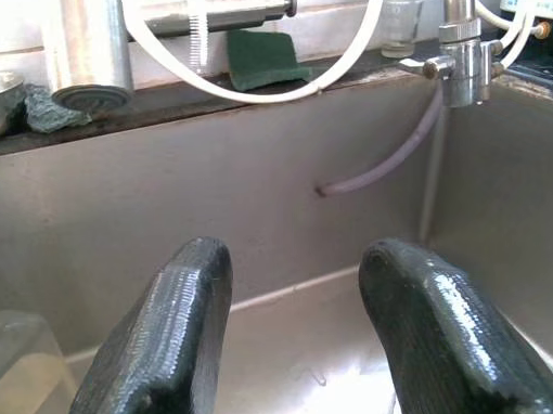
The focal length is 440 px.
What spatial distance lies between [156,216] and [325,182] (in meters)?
0.170

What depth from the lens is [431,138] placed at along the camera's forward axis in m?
0.456

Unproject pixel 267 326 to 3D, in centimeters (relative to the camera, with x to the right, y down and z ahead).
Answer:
(-1.0, 12.6, 44.7)

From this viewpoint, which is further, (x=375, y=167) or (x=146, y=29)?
(x=375, y=167)

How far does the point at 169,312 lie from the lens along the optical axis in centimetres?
6.4

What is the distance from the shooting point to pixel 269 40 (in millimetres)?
403

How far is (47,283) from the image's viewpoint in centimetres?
35.7

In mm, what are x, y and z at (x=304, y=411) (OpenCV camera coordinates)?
(24, 182, 374)

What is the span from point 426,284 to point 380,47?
42.2cm

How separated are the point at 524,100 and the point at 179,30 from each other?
28.1cm

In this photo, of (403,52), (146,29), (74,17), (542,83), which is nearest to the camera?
(74,17)

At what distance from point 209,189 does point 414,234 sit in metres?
0.266

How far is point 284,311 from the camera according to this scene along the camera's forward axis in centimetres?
46.4

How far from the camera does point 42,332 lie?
0.305 m

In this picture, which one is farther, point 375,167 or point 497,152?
point 375,167

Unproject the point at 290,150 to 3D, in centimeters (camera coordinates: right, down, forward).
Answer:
(1.2, -5.1, 40.3)

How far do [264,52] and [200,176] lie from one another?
0.416ft

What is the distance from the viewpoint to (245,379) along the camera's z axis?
0.399 m

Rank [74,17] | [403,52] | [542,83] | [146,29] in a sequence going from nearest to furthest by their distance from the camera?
[74,17] → [146,29] → [542,83] → [403,52]

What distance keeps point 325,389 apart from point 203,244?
1.131 ft

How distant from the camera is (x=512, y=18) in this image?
0.437 m

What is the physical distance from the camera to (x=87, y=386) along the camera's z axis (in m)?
0.058

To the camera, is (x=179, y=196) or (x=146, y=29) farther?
(x=179, y=196)
